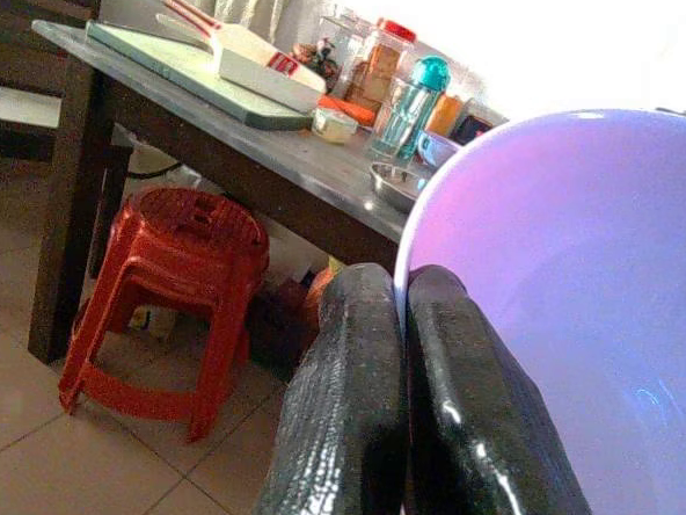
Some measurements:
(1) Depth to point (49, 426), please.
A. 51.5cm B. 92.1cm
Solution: B
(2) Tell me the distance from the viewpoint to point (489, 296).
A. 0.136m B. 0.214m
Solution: A
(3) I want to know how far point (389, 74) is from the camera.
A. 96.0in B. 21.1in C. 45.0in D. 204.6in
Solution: C
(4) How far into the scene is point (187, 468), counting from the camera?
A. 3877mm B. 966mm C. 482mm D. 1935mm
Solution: B
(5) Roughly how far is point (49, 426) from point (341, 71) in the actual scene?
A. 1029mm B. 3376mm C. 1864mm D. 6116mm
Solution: A
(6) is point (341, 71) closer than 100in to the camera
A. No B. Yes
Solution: B
